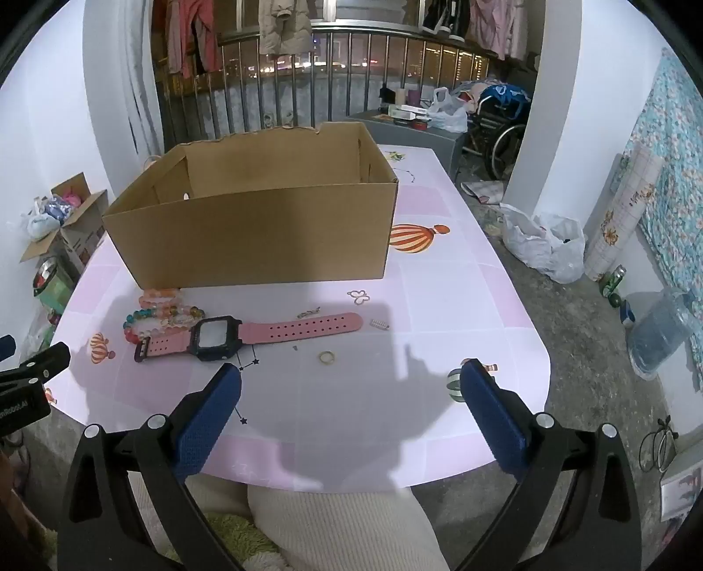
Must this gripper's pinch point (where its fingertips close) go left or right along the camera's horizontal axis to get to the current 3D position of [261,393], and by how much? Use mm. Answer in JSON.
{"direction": "left", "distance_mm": 71}

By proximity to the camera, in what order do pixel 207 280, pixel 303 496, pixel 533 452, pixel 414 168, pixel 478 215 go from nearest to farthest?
pixel 533 452
pixel 303 496
pixel 207 280
pixel 414 168
pixel 478 215

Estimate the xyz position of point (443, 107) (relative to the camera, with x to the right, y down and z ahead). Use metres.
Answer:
(0.459, -0.879, 1.016)

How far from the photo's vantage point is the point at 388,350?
9.05 inches

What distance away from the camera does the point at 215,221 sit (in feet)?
0.68

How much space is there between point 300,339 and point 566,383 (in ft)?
3.14

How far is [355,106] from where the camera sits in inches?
74.48

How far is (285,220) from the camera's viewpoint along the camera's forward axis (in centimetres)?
21.7

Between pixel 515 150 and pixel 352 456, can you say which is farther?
pixel 515 150

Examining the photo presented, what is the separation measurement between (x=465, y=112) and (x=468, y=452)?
1364 millimetres

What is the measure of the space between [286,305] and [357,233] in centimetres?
9.8

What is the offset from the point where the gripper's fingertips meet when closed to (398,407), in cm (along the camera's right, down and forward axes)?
(3.8, 5.5, 6.6)

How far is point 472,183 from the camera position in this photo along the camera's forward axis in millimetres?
1451

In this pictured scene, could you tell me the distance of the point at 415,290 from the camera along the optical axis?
276mm

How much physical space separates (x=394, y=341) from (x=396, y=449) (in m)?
0.10

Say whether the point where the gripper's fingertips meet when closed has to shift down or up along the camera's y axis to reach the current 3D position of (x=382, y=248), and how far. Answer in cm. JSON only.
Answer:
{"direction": "up", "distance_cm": 7.6}

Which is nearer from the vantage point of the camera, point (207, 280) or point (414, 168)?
point (207, 280)

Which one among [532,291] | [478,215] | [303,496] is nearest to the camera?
[303,496]

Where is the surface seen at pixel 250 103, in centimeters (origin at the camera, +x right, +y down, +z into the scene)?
(-83.9, -160.7, 179.5)

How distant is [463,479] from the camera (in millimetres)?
533

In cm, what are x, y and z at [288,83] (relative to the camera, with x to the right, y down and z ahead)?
(-49.2, -171.0, 170.6)

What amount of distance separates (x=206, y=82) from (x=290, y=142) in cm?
225.5

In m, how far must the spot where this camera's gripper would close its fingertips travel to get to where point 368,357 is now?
0.10

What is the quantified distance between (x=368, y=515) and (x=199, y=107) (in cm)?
273.5

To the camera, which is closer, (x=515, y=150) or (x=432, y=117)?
(x=432, y=117)

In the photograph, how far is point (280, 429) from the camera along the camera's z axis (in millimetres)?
181

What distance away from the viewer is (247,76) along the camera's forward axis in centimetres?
159.8
